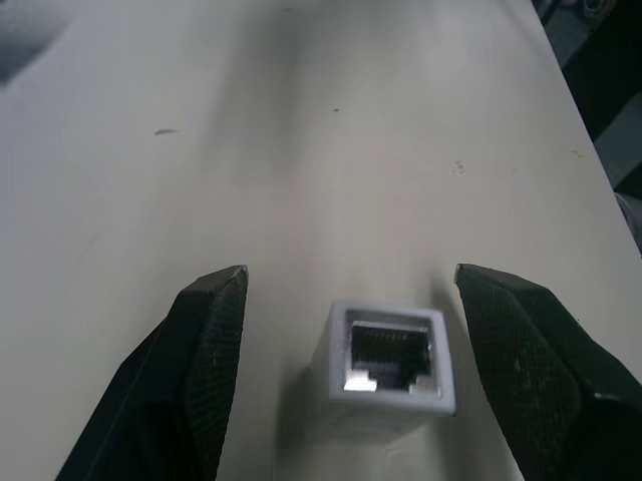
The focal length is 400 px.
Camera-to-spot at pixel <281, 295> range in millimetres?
109

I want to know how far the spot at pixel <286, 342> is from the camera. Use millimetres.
101

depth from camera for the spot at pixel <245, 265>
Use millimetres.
114

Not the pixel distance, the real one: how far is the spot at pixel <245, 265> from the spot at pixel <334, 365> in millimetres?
49

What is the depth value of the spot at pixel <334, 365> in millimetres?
74

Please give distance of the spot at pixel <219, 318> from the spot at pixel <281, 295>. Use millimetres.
35

